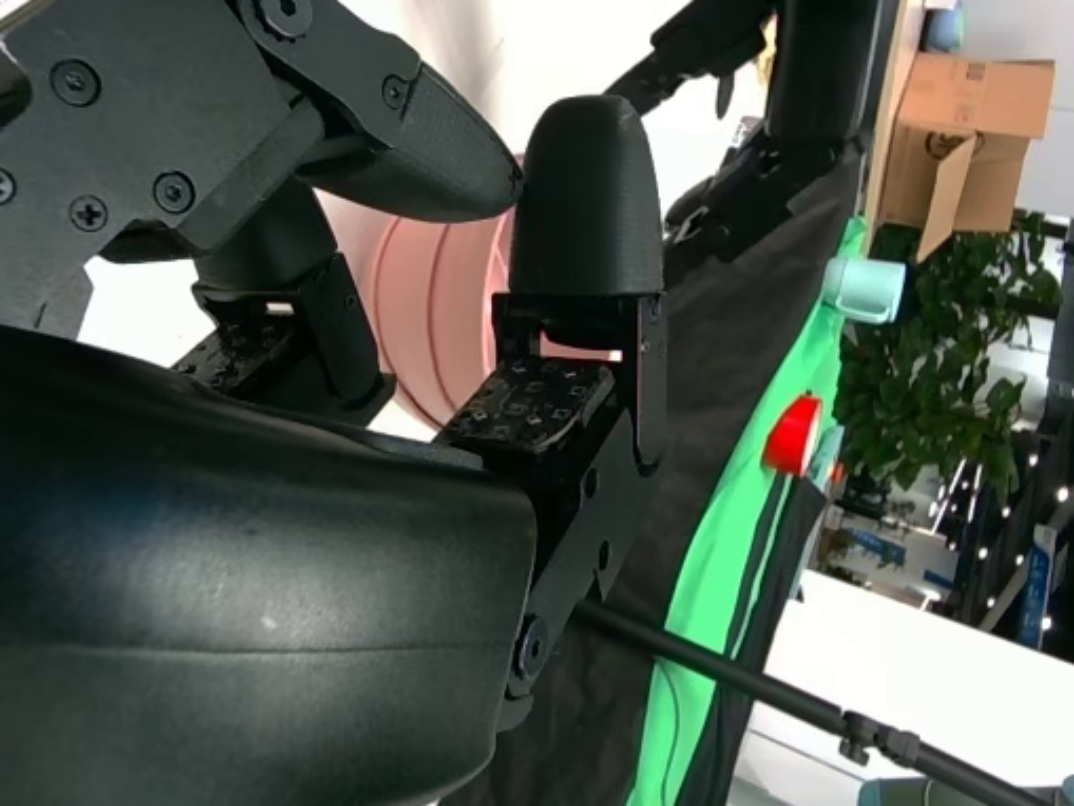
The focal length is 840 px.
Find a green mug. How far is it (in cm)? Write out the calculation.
Pixel: (866, 288)
Endpoints: (824, 286), (899, 295)
Apparent size = √((899 − 824)² + (295 − 286)²) = 76 px
Actual size ≈ 9.3 cm
Distance = focal length × actual size / apparent size = 840 × 9.3 / 76 = 102.8 cm
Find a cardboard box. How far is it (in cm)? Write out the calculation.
Pixel: (967, 119)
Endpoints: (947, 240), (982, 62)
Apparent size = √((982 − 947)² + (240 − 62)²) = 181 px
Actual size ≈ 43.5 cm
Distance = focal length × actual size / apparent size = 840 × 43.5 / 181 = 201.9 cm
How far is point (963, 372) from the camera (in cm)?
376.0
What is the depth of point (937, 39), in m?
2.07
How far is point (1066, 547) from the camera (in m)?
5.40
